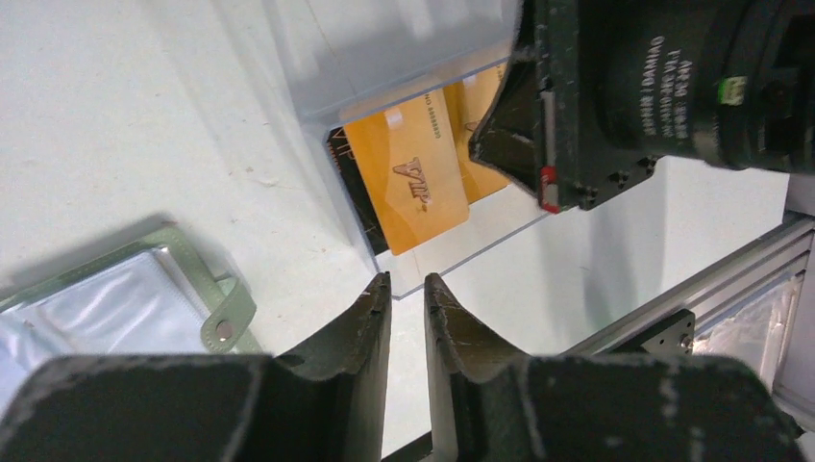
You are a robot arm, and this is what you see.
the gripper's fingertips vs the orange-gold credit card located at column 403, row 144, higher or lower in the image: lower
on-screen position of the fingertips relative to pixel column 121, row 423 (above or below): above
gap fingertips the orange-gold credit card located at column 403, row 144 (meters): 0.10
